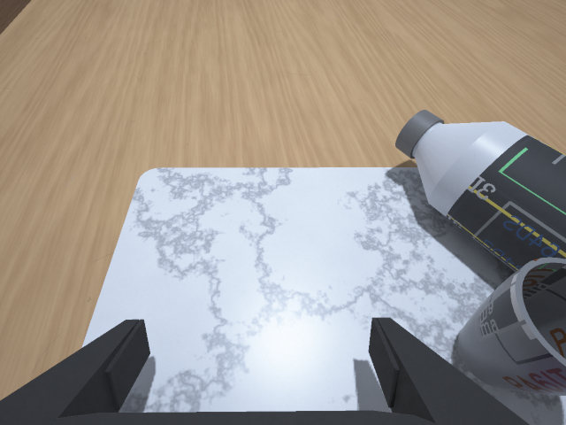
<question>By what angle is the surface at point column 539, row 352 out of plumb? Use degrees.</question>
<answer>2 deg</answer>
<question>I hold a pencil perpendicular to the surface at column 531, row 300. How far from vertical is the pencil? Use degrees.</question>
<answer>82 deg</answer>
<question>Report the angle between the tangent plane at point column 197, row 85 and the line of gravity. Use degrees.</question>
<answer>90 deg</answer>
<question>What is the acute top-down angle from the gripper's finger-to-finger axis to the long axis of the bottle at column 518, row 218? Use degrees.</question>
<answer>55 deg</answer>
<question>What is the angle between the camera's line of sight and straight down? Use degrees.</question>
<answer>37 deg</answer>
